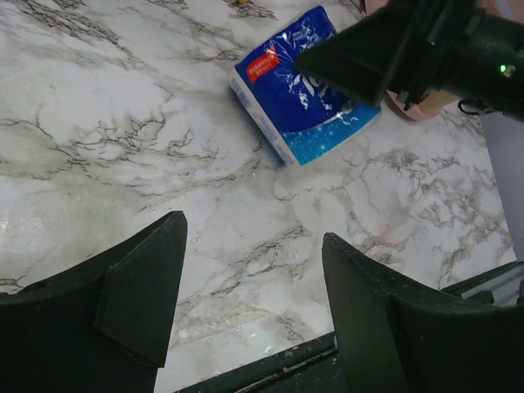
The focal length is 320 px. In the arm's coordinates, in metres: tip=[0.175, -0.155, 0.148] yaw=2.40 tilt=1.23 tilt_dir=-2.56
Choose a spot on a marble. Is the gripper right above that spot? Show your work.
Marble: pixel (126, 130)
Where the gripper would land: (161, 262)
Error right in the image ≈ -0.039 m
Error up in the image ≈ 0.106 m
Image right, in the arm's axes = (cos(yaw), sin(yaw)) = (cos(2.40), sin(2.40)) = (-0.737, 0.675)
Image up, in the arm's axes = (-sin(yaw), cos(yaw)) = (-0.675, -0.737)
Move = error right × image right + error up × image up = -0.039 × (-0.737, 0.675) + 0.106 × (-0.675, -0.737) = (-0.043, -0.104) m
Target = tip + move = (0.175, -0.155) + (-0.043, -0.104) = (0.132, -0.259) m
Length of the move = √((-0.043)² + (-0.104)²) = 0.113 m
Lined up (within 0.02 m)? 0.113 ≥ 0.02, so no
